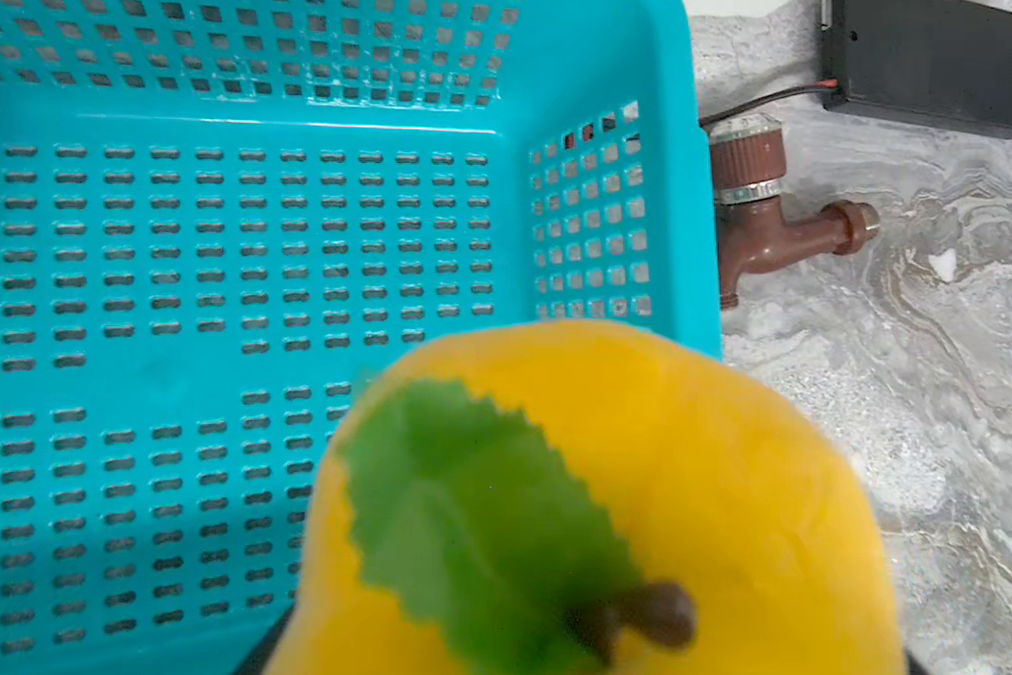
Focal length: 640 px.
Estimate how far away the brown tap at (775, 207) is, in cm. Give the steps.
Actual size ~ 7.4 cm
Edges: (735, 118), (799, 260)
Size in the image = sqrt((799 - 735)**2 + (260 - 118)**2) = 156 px
Distance = focal length * actual size / size in the image = 640 * 7.4 / 156 = 30.4 cm
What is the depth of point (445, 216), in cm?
28.0
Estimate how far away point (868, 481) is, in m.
0.35
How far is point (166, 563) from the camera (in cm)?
24.0
